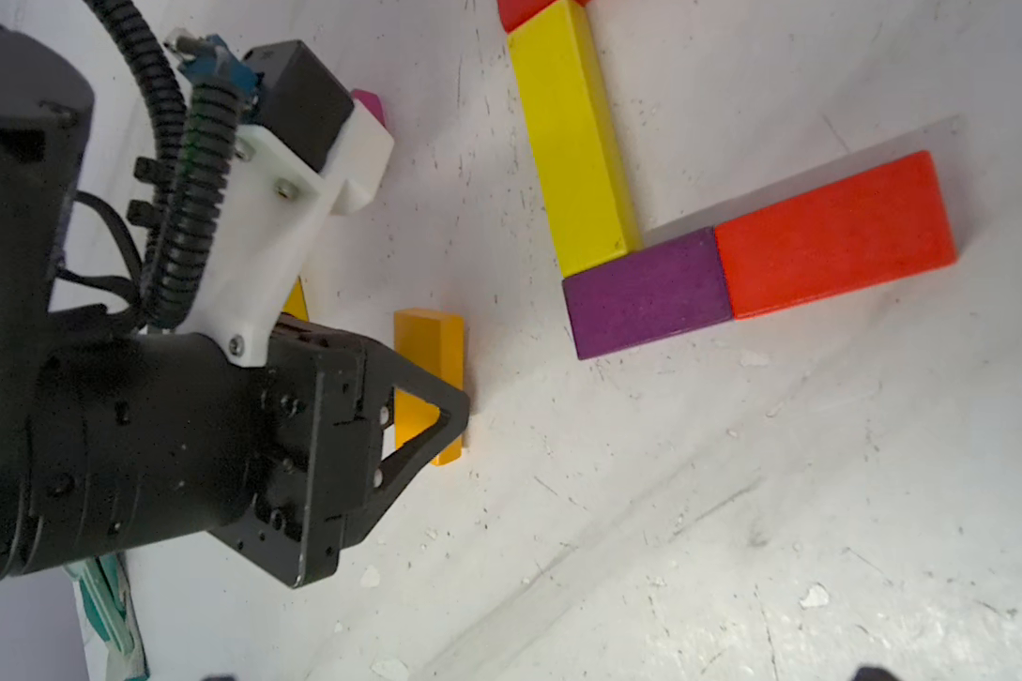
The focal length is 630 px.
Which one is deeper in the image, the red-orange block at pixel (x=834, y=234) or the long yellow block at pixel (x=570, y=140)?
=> Between the red-orange block at pixel (x=834, y=234) and the long yellow block at pixel (x=570, y=140), the one that lies farther from the camera is the long yellow block.
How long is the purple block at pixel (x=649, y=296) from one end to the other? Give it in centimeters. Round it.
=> The longest visible dimension of the purple block at pixel (x=649, y=296) is 6 centimeters.
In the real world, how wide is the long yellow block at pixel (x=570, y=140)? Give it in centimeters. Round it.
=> To grasp the long yellow block at pixel (x=570, y=140), the gripper must open about 3 centimeters.
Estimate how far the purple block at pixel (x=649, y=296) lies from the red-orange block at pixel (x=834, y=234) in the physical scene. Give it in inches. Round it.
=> The real-world distance between the red-orange block at pixel (x=834, y=234) and the purple block at pixel (x=649, y=296) is approximately 2 inches.
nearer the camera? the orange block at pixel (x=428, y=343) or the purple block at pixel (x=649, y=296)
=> Comparing the orange block at pixel (x=428, y=343) with the purple block at pixel (x=649, y=296), the nearer to the camera is the purple block.
